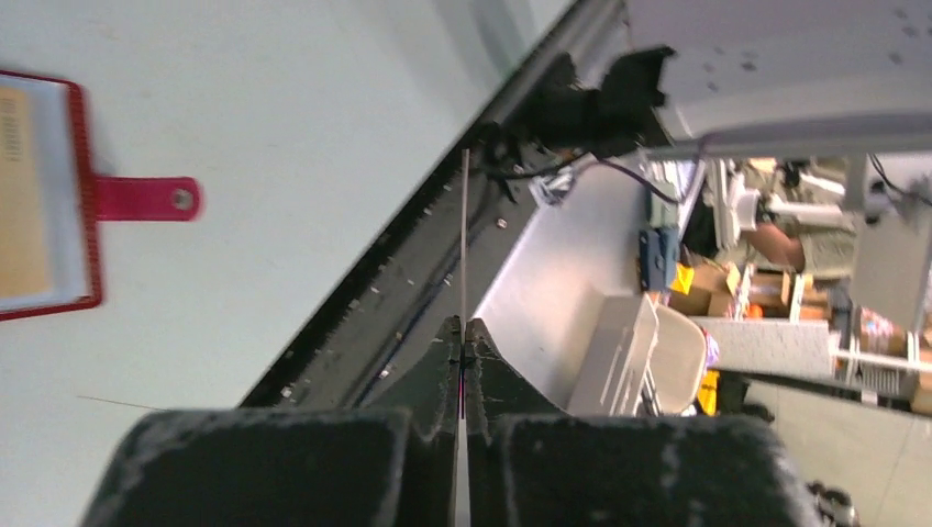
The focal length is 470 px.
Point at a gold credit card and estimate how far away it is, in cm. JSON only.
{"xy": [24, 249], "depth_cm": 20.5}
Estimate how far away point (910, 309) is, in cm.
82.0
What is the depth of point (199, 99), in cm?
25.6
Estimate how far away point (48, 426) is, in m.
0.218
